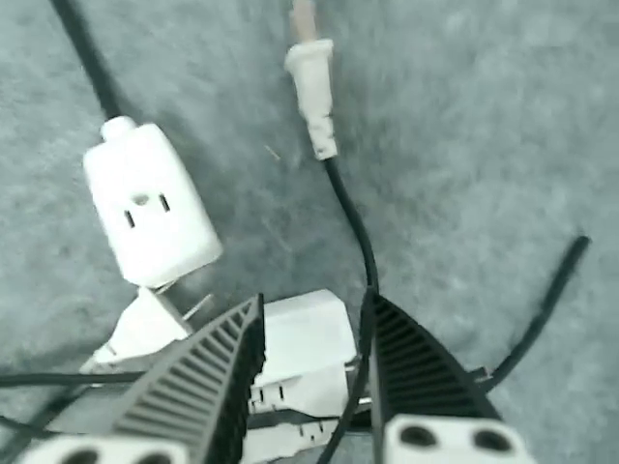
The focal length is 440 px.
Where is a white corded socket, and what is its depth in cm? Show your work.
Location: (162, 236)
Endpoints: (108, 120), (180, 277)
Apparent size = sqrt((180 - 108)**2 + (277 - 120)**2) = 173 px
Real size ~ 6.5 cm
Distance = focal length * real size / apparent size = 440 * 6.5 / 173 = 16.5 cm
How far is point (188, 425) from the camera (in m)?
0.080
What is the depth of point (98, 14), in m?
0.177
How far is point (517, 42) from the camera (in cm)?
20.0
